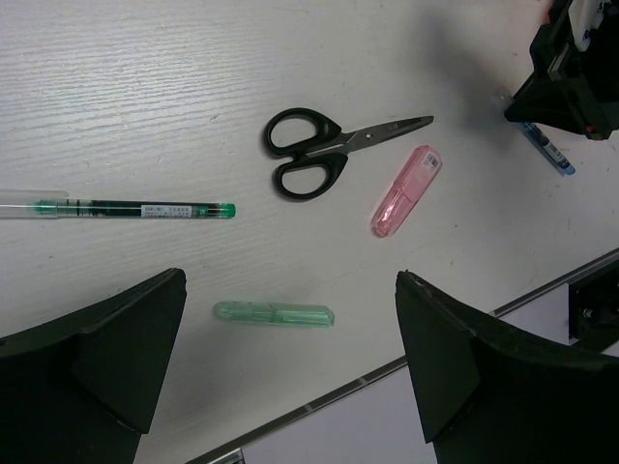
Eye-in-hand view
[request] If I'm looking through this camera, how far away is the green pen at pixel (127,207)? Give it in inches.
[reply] 8.9
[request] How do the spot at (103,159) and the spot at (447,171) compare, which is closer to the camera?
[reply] spot at (103,159)
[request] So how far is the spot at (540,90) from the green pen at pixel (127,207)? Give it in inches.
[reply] 12.7
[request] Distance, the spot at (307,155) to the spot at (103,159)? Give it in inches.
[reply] 5.2
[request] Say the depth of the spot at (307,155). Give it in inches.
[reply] 10.8
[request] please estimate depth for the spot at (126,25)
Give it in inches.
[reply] 8.6
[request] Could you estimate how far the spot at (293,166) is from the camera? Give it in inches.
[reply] 10.6
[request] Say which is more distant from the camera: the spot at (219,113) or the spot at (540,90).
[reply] spot at (540,90)
